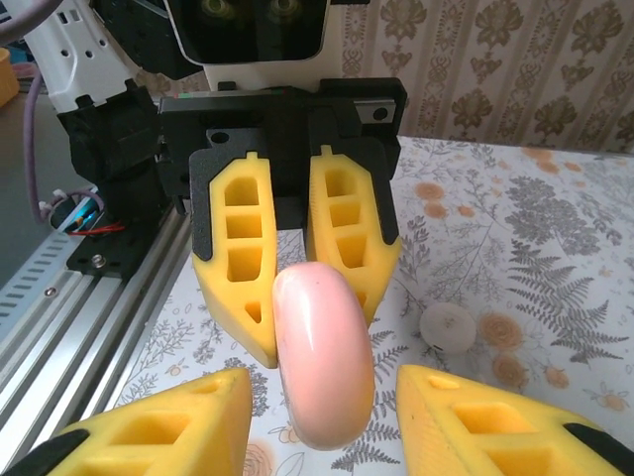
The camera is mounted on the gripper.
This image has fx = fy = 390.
Of the case @ <322, 362> and the aluminium rail @ <69, 298>, the camera is closer to the case.
The extra depth of the surface at <61, 155> over the surface at <114, 142> is 20 cm.
In this image, the depth of the surface at <549, 452> is roughly 6 cm.
From the aluminium rail @ <69, 298> to the case @ <322, 362> it is 38 cm.
The additional distance from the camera to the surface at <454, 87>, beyond the surface at <65, 415>, is 35 cm.
Measured from the camera, the surface at <355, 257> is 13 cm away.
